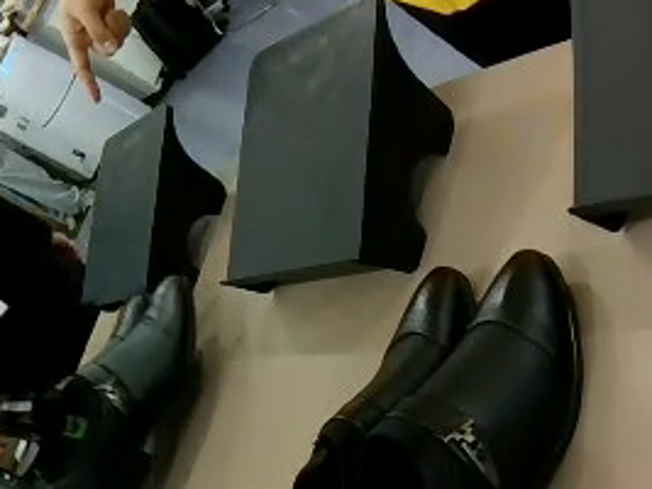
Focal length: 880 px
For the surface at (x=18, y=121) and the surface at (x=30, y=421), how much farther from the camera is the first? Round it. Answer: Just about 377 centimetres.
How far away does the surface at (x=433, y=370) sit from the point where this was shot? Round it. Answer: It's about 60 centimetres away.
how about the surface at (x=133, y=228), is it farther than 200 centimetres from the camera
(yes/no) Answer: No
Estimate the distance from the camera to the surface at (x=350, y=143). Round it. Answer: Its depth is about 75 centimetres.
Let me know the depth of the surface at (x=252, y=11). Round it. Answer: Approximately 422 centimetres.
Give me the depth of the surface at (x=560, y=377). Round it. Answer: Approximately 54 centimetres.
